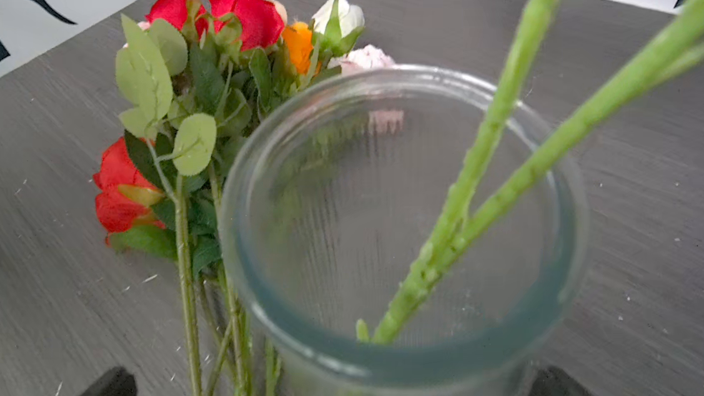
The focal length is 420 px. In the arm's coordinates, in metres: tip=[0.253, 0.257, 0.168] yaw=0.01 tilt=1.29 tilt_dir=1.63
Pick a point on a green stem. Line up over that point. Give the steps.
Green stem: pixel (182, 203)
Where the gripper would land: (331, 386)
Gap right in the image ≈ -0.106 m
Gap up in the image ≈ 0.131 m
Image right, in the arm's axes = (cos(yaw), sin(yaw)) = (cos(0.01), sin(0.01)) = (1.000, 0.010)
Image up, in the arm's axes = (-sin(yaw), cos(yaw)) = (-0.010, 1.000)
Move = gap right × image right + gap up × image up = -0.106 × (1.000, 0.010) + 0.131 × (-0.010, 1.000) = (-0.107, 0.130) m
Goal = tip + move = (0.253, 0.257) + (-0.107, 0.130) = (0.146, 0.387) m
Distance to move = √((-0.107)² + 0.130²) = 0.168 m
Lined up before moving (within 0.02 m)? 0.168 ≥ 0.02, so no
